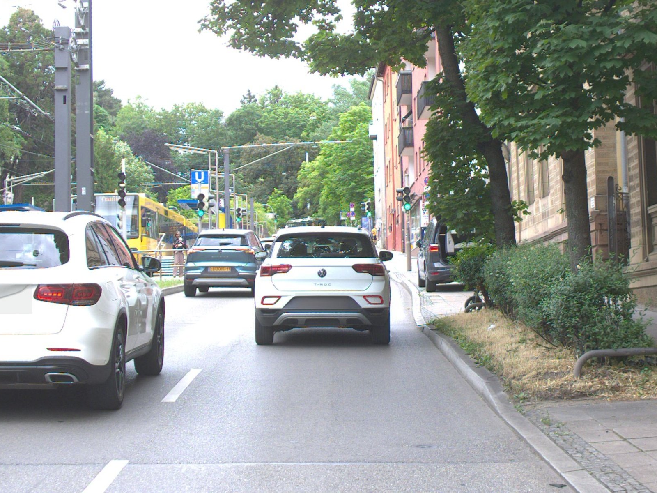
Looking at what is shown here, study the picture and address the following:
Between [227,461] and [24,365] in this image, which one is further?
[24,365]

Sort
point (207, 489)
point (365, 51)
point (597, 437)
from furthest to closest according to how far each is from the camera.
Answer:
1. point (365, 51)
2. point (597, 437)
3. point (207, 489)

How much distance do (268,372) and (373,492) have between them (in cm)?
664

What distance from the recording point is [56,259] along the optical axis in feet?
33.7

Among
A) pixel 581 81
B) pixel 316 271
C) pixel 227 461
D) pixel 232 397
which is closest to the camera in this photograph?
pixel 227 461

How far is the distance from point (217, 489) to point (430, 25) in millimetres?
16231

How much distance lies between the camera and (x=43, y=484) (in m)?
8.50

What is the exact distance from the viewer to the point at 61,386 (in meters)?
10.2

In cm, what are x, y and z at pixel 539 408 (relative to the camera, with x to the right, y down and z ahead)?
(171, 131, 1143)

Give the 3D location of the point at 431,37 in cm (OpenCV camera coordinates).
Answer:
(157, -317, 2140)

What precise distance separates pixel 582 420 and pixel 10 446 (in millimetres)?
4296

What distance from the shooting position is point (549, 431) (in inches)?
411

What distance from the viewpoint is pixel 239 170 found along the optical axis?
64.1 metres

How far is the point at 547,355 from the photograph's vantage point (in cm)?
1398

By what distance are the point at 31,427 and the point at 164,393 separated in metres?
2.46

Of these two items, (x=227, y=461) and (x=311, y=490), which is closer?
(x=311, y=490)

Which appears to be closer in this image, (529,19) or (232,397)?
(529,19)

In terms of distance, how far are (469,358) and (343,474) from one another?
662 cm

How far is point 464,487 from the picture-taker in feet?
27.9

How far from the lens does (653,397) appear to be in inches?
449

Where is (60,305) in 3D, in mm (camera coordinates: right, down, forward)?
(-1945, 428, 10229)

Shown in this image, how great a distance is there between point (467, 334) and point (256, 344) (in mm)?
2756

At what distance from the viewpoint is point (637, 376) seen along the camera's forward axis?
11.8m
